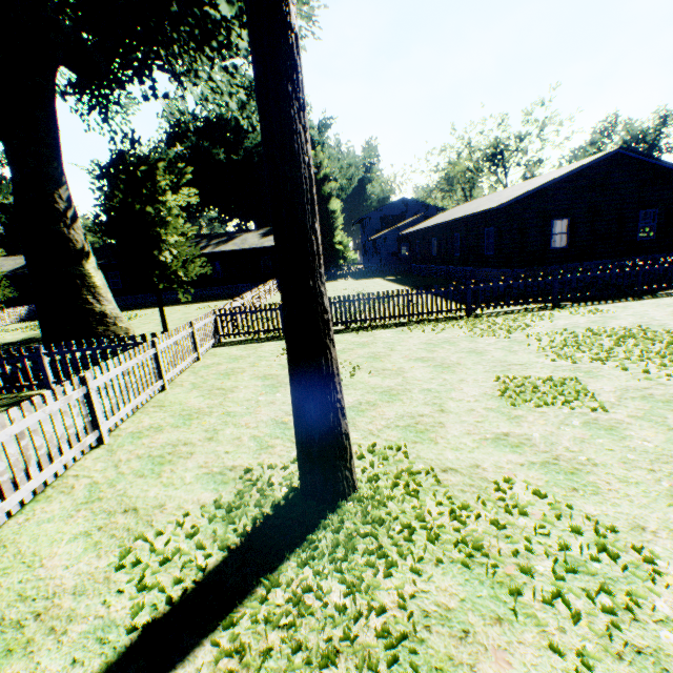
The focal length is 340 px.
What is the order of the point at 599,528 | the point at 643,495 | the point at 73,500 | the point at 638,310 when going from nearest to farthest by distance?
the point at 599,528 → the point at 643,495 → the point at 73,500 → the point at 638,310

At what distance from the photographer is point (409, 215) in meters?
50.0

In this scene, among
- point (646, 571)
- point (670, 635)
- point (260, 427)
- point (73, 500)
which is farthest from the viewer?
point (260, 427)

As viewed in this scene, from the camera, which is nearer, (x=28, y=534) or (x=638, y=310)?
(x=28, y=534)

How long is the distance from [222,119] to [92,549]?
56153 millimetres

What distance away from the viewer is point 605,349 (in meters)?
7.84

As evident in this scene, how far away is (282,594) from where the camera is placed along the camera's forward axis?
2912 mm

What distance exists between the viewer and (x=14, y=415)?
4.37 metres

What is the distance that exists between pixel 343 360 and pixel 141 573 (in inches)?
260

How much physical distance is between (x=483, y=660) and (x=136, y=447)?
5.57m

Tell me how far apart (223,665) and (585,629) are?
263 centimetres

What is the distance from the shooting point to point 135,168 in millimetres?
12797

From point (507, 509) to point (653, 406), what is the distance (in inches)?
147

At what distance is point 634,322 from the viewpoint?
9.77 meters

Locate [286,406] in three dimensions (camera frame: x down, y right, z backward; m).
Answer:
(1.39, -0.99, -6.70)

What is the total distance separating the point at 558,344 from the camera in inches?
340

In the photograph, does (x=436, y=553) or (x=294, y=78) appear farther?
(x=436, y=553)

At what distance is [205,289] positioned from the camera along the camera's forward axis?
34.2m

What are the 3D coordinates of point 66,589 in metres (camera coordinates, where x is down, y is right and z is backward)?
(2.39, -2.55, -3.18)

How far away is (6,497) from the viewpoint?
13.6ft

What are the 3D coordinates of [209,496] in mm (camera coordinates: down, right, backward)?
(2033, -1606, -4266)

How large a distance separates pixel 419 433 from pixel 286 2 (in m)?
5.20

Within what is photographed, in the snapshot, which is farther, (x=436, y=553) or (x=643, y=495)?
(x=643, y=495)
